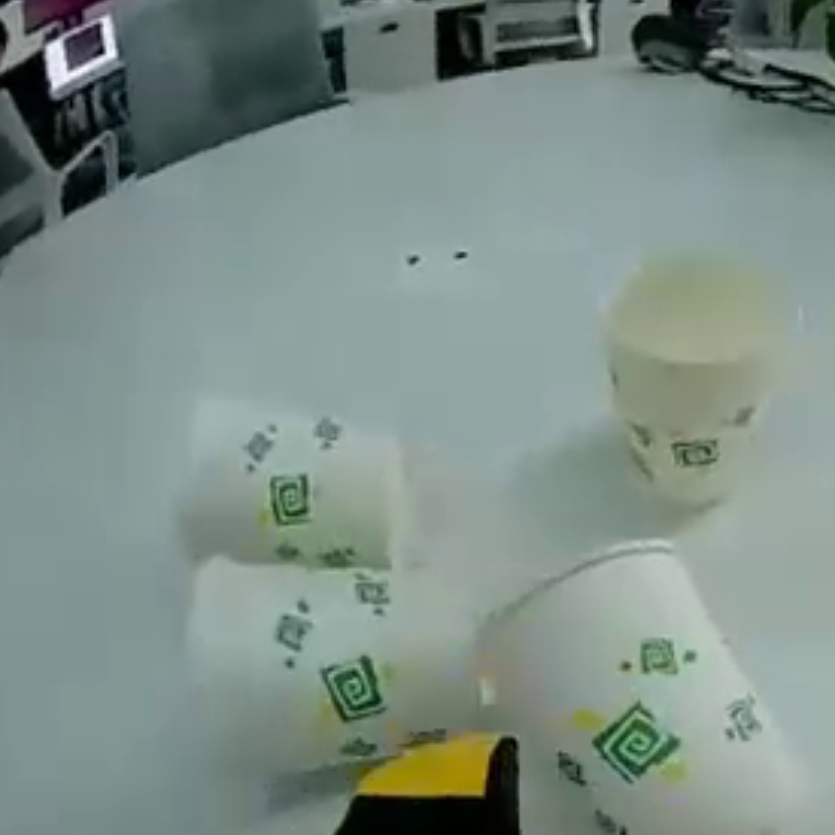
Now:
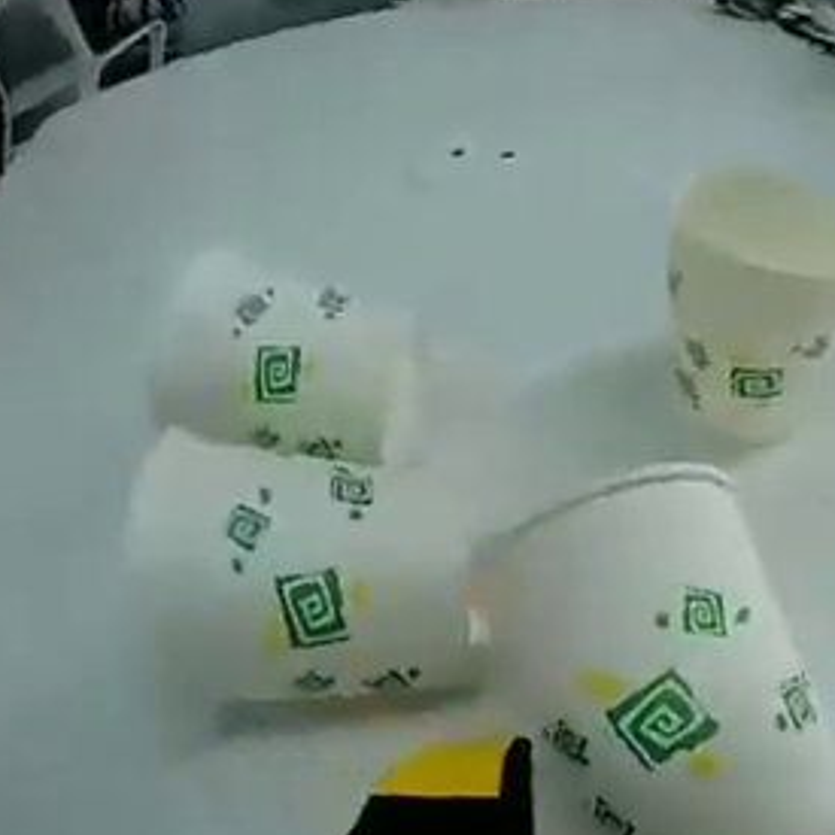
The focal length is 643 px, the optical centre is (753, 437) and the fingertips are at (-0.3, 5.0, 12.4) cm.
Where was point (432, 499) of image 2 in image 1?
[438, 591]
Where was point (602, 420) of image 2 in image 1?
[570, 499]
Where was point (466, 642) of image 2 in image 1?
[479, 703]
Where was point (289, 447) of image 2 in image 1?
[310, 560]
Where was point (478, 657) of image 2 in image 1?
[489, 714]
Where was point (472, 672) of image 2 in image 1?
[485, 725]
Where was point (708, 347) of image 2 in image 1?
[650, 428]
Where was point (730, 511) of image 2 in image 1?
[676, 572]
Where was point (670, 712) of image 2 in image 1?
[640, 735]
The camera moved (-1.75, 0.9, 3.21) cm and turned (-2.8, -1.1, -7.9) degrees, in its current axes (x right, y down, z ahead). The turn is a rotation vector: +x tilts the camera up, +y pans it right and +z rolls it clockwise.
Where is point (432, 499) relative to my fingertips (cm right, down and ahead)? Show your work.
Same point in image 1: (438, 591)
Lens distortion: too large to triangulate
Depth by eye ≈ 13.7 cm
Right of the camera ≈ -7.5 cm
Down from the camera ≈ 1.5 cm
Offset = (right, down, depth) - fingertips = (-7.5, 1.5, 13.7) - (-0.3, 5.0, 12.4) = (-7.2, -3.5, 1.3) cm
Between the fingers? no
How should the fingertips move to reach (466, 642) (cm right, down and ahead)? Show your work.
Same point in image 1: (479, 703)
Lens distortion: too large to triangulate
Depth by eye ≈ 13.1 cm
Right of the camera ≈ -6.6 cm
Down from the camera ≈ 4.7 cm
Offset = (right, down, depth) - fingertips = (-6.6, 4.7, 13.1) - (-0.3, 5.0, 12.4) = (-6.3, -0.3, 0.7) cm
Between the fingers? no
